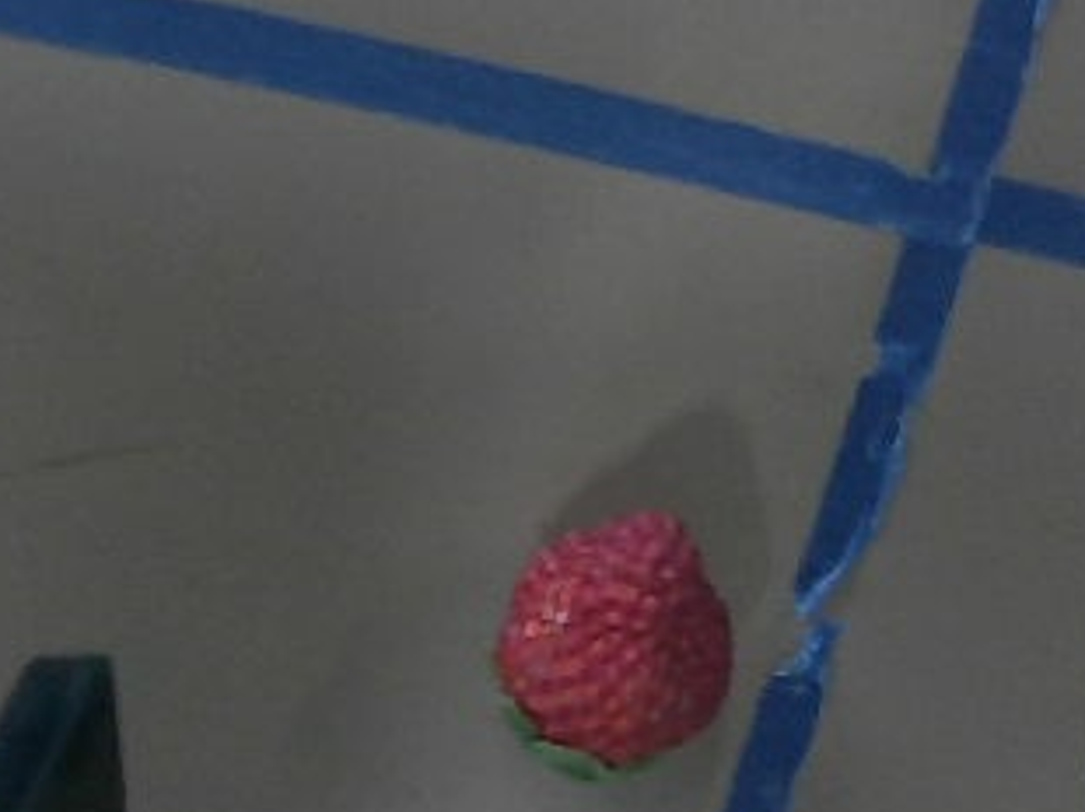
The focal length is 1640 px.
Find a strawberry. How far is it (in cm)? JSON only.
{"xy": [617, 621], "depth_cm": 21.1}
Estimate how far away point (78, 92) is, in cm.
21.7
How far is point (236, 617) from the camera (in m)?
0.234
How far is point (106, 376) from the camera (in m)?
0.226
